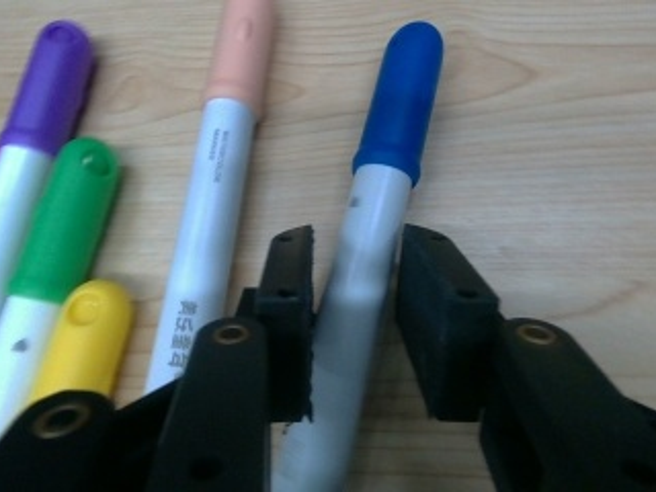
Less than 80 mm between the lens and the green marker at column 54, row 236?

No

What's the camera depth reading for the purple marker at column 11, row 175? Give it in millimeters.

120

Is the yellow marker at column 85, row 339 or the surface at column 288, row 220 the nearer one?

yellow marker at column 85, row 339

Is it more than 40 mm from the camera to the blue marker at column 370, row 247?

Yes

